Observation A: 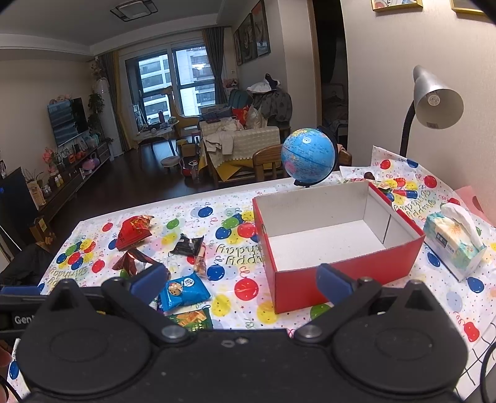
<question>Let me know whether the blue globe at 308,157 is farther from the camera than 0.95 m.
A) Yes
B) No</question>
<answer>B)</answer>
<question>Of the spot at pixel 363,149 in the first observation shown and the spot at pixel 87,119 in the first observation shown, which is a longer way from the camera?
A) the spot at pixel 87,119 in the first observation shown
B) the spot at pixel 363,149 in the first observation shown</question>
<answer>A)</answer>
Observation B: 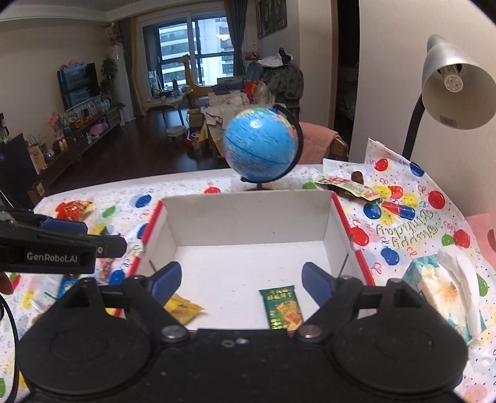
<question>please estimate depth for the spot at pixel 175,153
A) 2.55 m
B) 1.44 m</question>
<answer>A)</answer>
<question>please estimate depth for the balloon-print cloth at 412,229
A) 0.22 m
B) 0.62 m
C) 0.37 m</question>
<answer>C)</answer>
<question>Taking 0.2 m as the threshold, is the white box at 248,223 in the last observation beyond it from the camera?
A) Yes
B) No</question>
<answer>A)</answer>
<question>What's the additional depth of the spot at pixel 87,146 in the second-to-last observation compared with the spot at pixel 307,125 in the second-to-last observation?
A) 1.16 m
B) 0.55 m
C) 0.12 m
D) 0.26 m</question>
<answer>A)</answer>
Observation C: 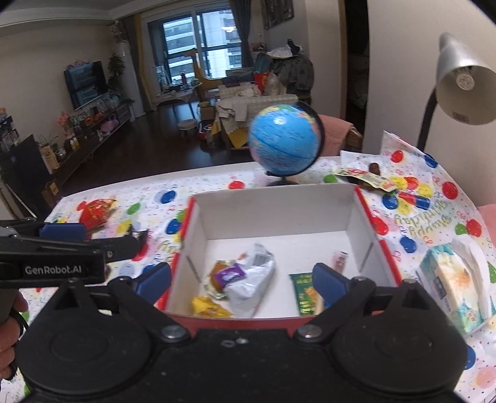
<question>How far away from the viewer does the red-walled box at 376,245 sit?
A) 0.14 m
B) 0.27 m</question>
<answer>B)</answer>
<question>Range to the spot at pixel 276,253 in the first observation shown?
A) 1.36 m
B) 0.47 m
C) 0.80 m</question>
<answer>B)</answer>
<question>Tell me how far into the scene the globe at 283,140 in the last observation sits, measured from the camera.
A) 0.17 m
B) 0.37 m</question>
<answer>B)</answer>
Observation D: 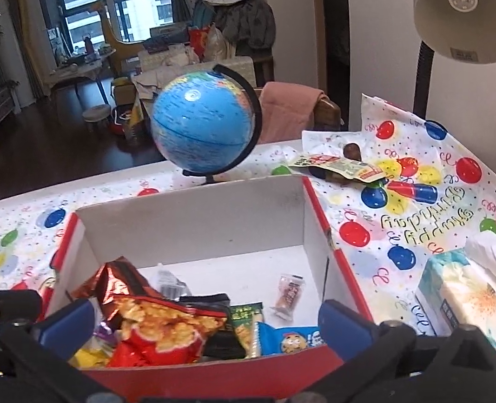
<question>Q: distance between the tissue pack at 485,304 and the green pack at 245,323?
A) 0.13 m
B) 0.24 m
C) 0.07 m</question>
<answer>B)</answer>
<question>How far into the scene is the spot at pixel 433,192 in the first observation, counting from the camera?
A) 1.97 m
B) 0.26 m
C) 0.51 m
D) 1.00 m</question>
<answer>C)</answer>
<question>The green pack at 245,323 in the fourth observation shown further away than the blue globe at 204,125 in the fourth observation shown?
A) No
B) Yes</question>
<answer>A)</answer>
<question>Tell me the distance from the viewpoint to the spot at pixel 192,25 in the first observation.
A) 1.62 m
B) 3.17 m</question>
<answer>B)</answer>
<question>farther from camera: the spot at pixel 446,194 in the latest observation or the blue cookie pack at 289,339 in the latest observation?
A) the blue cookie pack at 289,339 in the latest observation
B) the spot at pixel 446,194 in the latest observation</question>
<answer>B)</answer>
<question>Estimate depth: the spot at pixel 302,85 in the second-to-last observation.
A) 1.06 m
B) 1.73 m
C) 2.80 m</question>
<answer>B)</answer>
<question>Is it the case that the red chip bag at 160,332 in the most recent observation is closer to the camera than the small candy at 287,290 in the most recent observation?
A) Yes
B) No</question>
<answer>A)</answer>
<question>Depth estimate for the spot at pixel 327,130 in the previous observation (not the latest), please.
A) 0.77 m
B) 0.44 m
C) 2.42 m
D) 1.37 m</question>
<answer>A)</answer>
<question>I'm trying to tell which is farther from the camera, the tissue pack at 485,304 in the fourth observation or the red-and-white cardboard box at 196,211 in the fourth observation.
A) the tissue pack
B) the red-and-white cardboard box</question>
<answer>B)</answer>
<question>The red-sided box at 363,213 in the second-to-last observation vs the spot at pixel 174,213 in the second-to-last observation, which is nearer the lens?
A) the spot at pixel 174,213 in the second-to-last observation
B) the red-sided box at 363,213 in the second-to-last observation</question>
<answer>B)</answer>
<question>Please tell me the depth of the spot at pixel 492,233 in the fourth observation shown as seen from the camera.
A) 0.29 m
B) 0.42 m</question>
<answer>A)</answer>
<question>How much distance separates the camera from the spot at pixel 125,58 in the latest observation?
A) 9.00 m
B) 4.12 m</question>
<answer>B)</answer>
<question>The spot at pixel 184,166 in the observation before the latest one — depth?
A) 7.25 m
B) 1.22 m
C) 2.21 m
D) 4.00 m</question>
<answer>C)</answer>
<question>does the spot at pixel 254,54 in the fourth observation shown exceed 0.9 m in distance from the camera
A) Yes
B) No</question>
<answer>A)</answer>
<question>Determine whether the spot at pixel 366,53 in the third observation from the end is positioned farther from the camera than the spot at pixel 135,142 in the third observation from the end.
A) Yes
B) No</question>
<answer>B)</answer>
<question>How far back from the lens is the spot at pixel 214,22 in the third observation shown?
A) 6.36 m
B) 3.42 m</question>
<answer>B)</answer>
